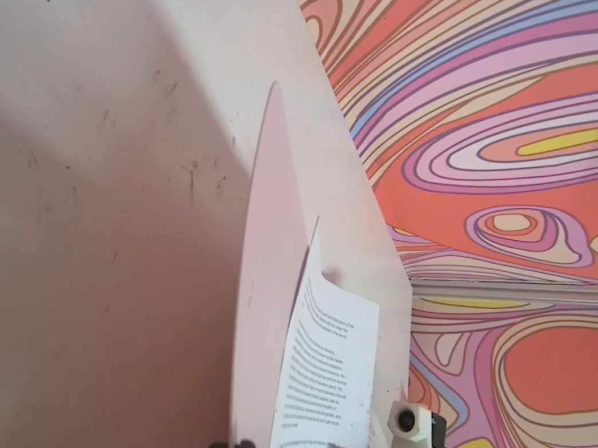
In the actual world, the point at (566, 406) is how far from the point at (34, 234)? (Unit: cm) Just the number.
96.6
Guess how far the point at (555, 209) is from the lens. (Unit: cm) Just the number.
67.8
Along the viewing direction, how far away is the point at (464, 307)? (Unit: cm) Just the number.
95.4
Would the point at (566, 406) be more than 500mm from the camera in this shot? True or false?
true
